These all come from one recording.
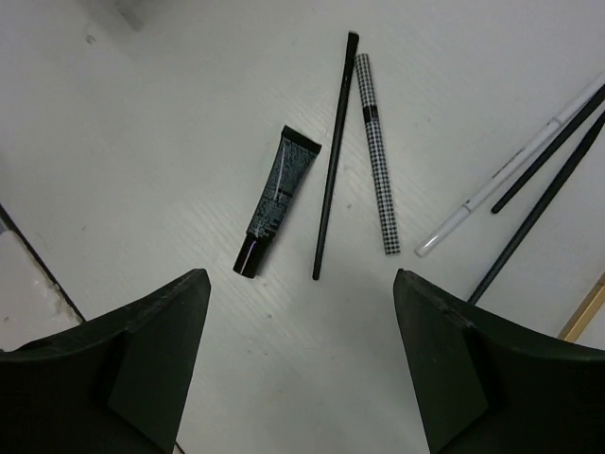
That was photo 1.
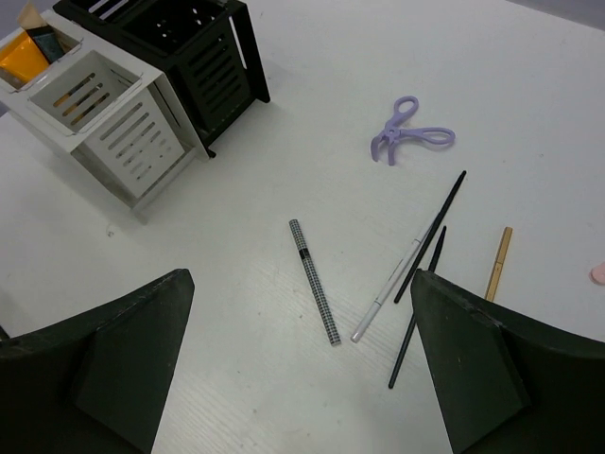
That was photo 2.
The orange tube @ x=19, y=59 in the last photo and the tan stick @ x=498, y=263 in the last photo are 50.7 centimetres apart.
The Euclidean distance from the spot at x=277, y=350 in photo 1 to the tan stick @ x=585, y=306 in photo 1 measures 18.4 centimetres.
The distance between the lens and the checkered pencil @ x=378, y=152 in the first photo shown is 23.0 centimetres.
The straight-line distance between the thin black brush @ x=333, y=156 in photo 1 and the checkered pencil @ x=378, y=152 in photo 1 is 2.9 centimetres.
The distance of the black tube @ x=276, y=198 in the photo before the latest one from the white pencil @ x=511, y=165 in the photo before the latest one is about 14.2 centimetres.
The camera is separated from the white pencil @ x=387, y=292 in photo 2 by 34.0 centimetres.
